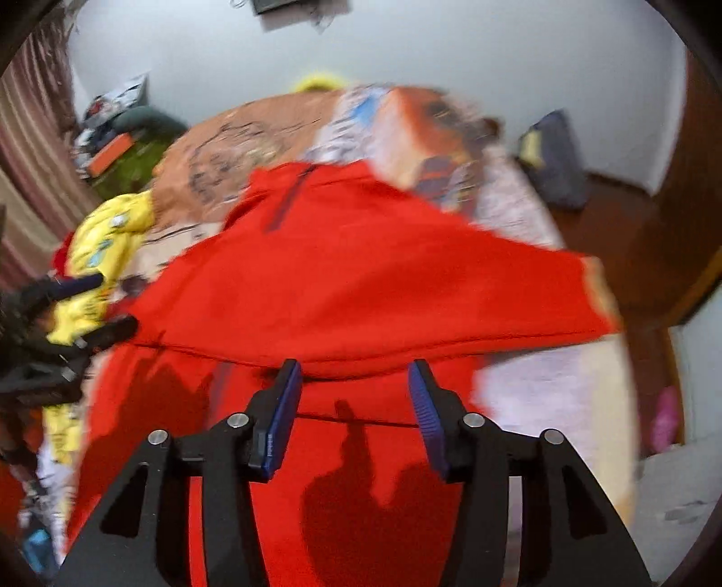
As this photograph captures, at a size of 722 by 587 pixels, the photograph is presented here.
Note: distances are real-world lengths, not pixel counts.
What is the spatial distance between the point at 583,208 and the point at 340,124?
1.315m

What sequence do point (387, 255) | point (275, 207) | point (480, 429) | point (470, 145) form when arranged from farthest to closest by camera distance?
point (470, 145)
point (275, 207)
point (387, 255)
point (480, 429)

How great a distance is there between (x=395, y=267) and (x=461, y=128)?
17.53 inches

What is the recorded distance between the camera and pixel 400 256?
0.745 ft

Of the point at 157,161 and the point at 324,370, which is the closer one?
the point at 324,370

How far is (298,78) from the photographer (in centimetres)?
101.4

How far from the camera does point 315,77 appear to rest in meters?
1.011

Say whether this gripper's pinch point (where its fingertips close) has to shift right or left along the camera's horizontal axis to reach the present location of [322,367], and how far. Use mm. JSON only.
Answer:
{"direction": "left", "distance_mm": 23}

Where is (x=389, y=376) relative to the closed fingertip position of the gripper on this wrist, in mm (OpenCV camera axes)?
(25, 18, 59)

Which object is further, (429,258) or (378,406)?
(429,258)

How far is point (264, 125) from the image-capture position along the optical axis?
0.529m

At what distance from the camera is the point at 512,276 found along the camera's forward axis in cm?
20.7

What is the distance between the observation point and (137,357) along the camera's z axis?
9.90 inches

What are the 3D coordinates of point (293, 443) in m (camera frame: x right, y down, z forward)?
(-0.040, 0.099, 0.167)

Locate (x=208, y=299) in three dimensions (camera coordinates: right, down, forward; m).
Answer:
(-0.152, 0.001, 0.265)

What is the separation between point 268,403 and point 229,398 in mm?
142

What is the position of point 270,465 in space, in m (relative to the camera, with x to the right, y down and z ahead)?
(-0.023, 0.046, 0.065)

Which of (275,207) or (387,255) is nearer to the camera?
(387,255)

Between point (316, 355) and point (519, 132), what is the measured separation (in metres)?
1.510

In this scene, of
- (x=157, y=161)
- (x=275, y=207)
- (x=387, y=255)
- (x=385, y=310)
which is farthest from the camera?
(x=157, y=161)

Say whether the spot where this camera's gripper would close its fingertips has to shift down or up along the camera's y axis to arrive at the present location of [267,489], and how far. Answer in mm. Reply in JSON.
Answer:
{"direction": "down", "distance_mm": 88}

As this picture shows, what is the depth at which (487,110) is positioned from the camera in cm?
100.6

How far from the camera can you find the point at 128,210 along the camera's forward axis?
455 mm

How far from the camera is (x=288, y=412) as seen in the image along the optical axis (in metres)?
0.089

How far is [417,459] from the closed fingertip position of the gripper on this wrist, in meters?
0.076

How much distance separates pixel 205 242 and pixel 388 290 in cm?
37.3

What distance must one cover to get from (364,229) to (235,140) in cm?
45.2
